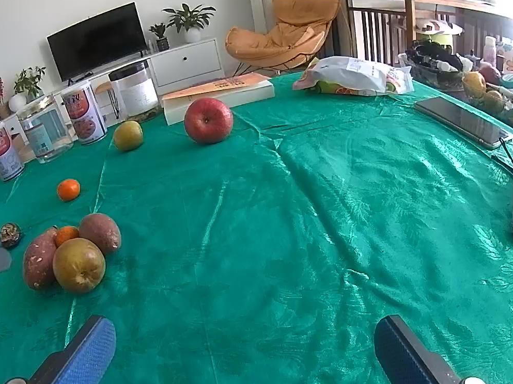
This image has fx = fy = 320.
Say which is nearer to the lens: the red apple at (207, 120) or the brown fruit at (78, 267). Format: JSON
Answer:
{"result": "brown fruit"}
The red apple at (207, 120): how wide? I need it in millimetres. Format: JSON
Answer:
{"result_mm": 68}
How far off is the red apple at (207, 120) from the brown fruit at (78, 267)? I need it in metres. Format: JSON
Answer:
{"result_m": 0.264}
